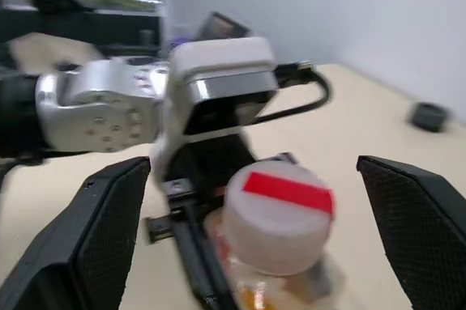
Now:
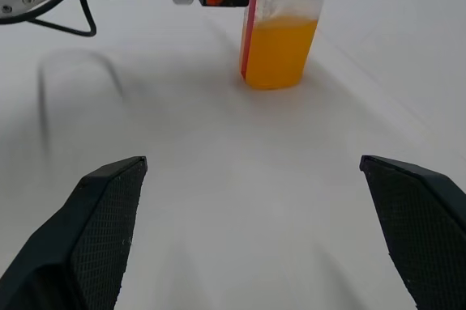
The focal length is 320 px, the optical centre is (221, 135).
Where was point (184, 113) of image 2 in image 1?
hidden
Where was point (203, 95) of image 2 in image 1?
hidden
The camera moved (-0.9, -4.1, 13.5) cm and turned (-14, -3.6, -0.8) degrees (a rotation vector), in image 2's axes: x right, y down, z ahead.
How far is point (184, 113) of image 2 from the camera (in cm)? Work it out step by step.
Match in image 1: hidden, so can't triangulate
Depth by eye ≈ 26.8 cm
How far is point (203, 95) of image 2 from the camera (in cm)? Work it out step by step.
Match in image 1: hidden, so can't triangulate
Depth by eye ≈ 28.6 cm
